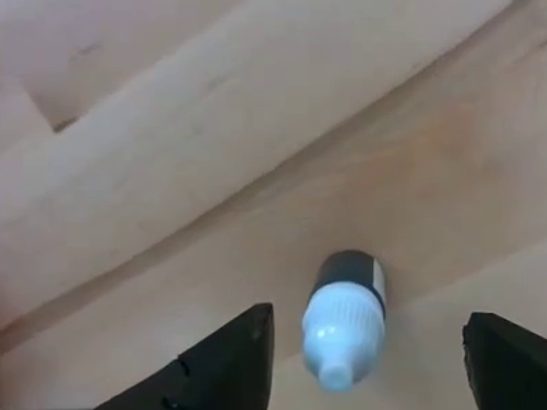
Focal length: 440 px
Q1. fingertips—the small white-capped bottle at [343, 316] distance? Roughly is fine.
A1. Estimated at 1 centimeter.

